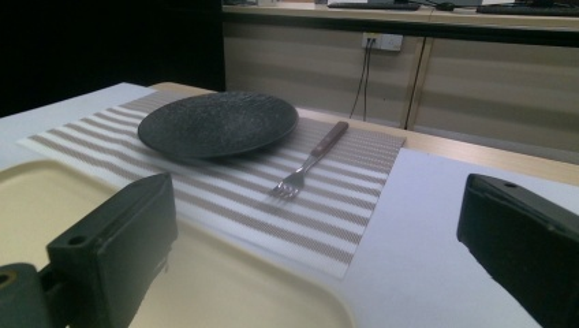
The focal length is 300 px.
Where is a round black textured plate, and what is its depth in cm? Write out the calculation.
Pixel: (220, 125)
Opposite edges: (140, 136), (297, 113)
Apparent size = √((297 - 140)² + (136 - 113)²) = 159 px
Real size ≈ 20.1 cm
Distance from the camera = focal length · real size / apparent size = 300 · 20.1 / 159 = 37.9 cm
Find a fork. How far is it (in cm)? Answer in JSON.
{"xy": [290, 185], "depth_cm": 30.5}
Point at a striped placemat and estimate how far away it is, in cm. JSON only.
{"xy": [307, 228], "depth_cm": 25.1}
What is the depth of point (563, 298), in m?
0.060
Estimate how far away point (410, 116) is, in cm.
144.9
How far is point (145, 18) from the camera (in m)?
1.007
